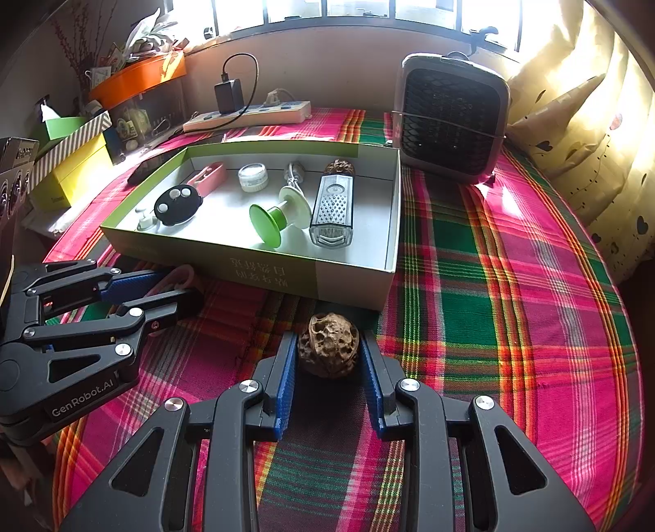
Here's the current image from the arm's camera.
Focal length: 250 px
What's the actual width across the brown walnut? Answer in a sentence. The brown walnut measures 2.8 cm across.
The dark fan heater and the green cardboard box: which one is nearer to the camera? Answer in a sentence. Of the green cardboard box and the dark fan heater, the one nearer the lens is the green cardboard box.
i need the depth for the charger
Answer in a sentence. The charger lies at roughly 35.7 cm from the camera.
